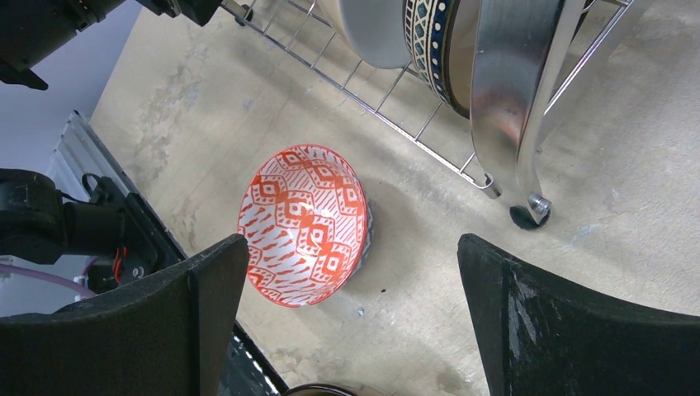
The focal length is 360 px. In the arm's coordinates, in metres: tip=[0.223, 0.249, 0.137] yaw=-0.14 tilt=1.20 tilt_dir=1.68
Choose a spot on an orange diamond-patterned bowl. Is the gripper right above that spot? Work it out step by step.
Orange diamond-patterned bowl: at (302, 218)
Where the gripper would land: (448, 260)
Error right in the picture ≈ -0.120 m
Error up in the picture ≈ 0.039 m
Picture right, in the arm's axes = (cos(yaw), sin(yaw)) = (cos(-0.14), sin(-0.14)) = (0.990, -0.140)
Picture up, in the arm's axes = (-sin(yaw), cos(yaw)) = (0.140, 0.990)
Move = error right × picture right + error up × picture up = -0.120 × (0.990, -0.140) + 0.039 × (0.140, 0.990) = (-0.113, 0.055) m
New position = tip + move = (0.223, 0.249) + (-0.113, 0.055) = (0.110, 0.304) m
Length of the move = √((-0.113)² + 0.055²) = 0.126 m
Lined up (within 0.02 m)? 0.126 ≥ 0.02, so no
